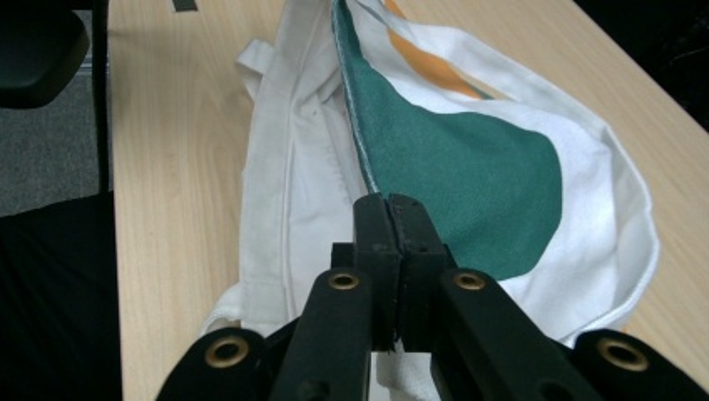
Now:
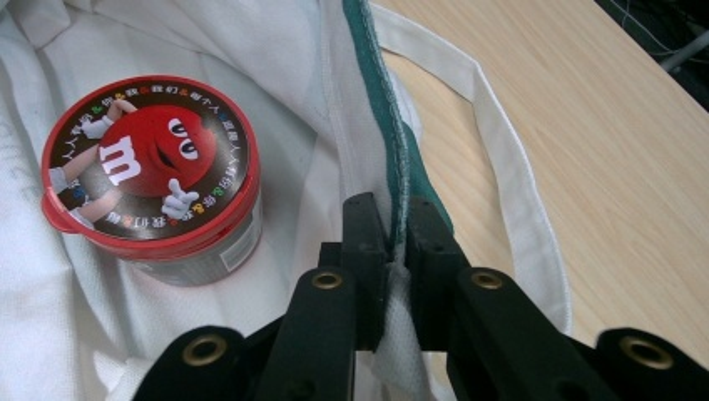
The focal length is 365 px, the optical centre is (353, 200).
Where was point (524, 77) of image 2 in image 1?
[663, 199]
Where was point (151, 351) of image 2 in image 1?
hidden
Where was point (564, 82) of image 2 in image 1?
[699, 209]
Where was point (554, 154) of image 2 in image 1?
[691, 265]
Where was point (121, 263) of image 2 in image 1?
hidden
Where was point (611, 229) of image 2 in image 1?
out of view
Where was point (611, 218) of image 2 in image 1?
out of view
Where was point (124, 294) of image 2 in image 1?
hidden
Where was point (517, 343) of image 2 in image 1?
on the gripper
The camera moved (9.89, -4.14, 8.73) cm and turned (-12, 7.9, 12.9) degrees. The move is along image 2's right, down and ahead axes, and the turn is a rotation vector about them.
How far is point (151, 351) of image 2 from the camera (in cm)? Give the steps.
Match in image 1: hidden, so can't triangulate
Depth ≈ 15.6 cm
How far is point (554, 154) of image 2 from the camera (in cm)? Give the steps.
Match in image 1: (691, 265)
Lens distortion: small
Corrected for the turn = (691, 265) rotated by (12, -7.9, -12.9) degrees = (607, 122)
Parallax in x = 607 - 554 = 53 px
Pixels from centre = 607 - 353 = 254 px
Depth = (focal length × move right - pixels from centre × move ahead) / parallax = (365 × 9.89 - 254 × 8.73) / 53 = (3609.85 - 2217.42) / 53 = 1392.43 / 53 = 26.3 cm
